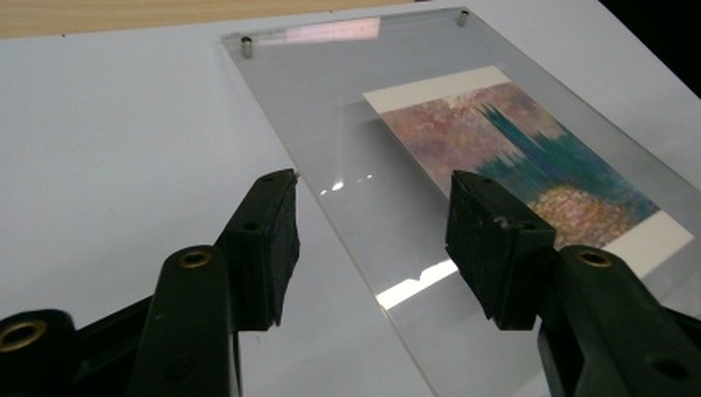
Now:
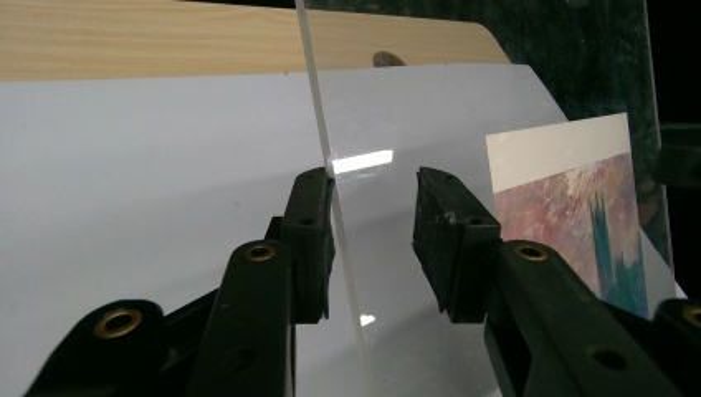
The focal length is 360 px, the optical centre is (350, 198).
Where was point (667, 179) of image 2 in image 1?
moved
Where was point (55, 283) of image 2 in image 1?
[142, 193]
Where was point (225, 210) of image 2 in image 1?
[286, 132]
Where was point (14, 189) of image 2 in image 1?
[101, 117]
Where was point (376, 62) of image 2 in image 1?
out of view
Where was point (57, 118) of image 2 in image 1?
[130, 59]
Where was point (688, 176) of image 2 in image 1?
moved
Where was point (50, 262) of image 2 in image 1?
[136, 176]
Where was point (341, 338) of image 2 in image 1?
[413, 246]
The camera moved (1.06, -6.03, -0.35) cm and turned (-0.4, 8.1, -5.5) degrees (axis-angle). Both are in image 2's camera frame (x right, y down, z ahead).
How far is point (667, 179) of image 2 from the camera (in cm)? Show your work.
Match in image 1: it moved, so can't triangulate
Depth by eye ≈ 21.2 cm
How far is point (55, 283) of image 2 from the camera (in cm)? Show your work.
Match in image 1: (142, 193)
Lens distortion: small
Without the rotation = (142, 193) rotated by (0.4, -8.1, 5.5) degrees = (69, 165)
Shift in y = 165 − 283 = -118 px
Pixels from centre = 165 − 198 = -33 px
Depth = (focal length × move down − pixels from centre × move ahead) / shift = (360 × (-6.03) − (-33) × (-0.35)) / (-118) = (-2170.8 − 11.55) / (-118) = -2182.35 / (-118) = 18.5 cm
